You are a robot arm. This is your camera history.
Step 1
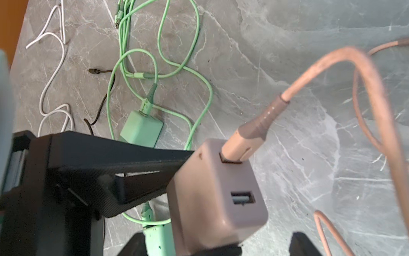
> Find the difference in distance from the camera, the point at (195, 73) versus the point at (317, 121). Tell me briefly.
3.3 inches behind.
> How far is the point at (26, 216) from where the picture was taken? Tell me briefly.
I'd say 4.3 inches.
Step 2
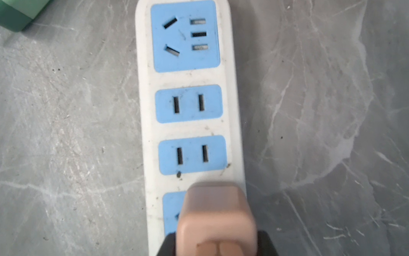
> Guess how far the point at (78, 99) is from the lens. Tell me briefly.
6.4 inches or so.
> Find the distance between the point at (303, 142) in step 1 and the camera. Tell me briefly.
I'd say 9.4 inches.
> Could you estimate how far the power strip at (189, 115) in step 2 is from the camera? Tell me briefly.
Looks like 5.2 inches.
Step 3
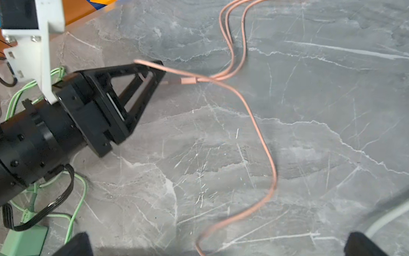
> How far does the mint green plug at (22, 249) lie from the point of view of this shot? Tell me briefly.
The depth is 14.5 inches.
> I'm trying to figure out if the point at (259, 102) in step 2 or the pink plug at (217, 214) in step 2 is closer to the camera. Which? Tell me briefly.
The pink plug at (217, 214) in step 2 sits closer.
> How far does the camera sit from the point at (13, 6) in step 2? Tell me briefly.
I'd estimate 5.6 inches.
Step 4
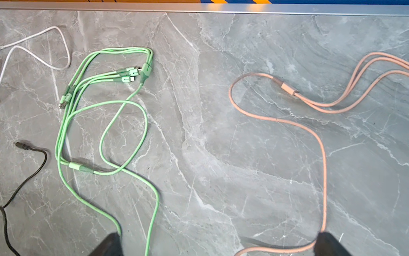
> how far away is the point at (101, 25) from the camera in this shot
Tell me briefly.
Depth: 19.8 inches.
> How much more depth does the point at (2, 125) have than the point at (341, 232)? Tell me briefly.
I'd say 7.5 inches.
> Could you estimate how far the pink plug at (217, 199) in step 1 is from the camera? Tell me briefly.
That's 4.2 inches.
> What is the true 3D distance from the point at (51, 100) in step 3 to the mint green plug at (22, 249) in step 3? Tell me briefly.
About 9.5 inches, straight-line.
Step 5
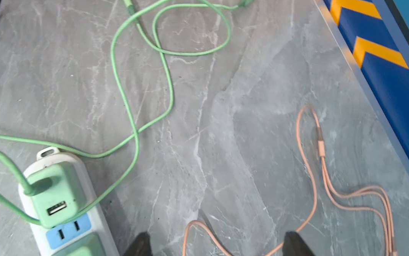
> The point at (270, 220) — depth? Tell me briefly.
Approximately 13.1 inches.
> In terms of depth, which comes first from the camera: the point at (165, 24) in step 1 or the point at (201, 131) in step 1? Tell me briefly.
I'd say the point at (201, 131) in step 1.
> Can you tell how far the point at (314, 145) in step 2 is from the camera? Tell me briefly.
I'd say 6.2 inches.
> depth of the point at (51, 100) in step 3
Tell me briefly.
The point at (51, 100) in step 3 sits about 9.0 inches away.
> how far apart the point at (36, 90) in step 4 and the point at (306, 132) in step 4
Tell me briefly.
Approximately 18.4 inches.
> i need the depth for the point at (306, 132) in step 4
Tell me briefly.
Somewhere near 12.8 inches.
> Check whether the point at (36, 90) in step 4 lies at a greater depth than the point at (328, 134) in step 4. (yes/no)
Yes
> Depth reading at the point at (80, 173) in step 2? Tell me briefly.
I'd estimate 6.5 inches.
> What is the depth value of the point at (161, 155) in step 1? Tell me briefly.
The point at (161, 155) in step 1 sits about 5.5 inches away.
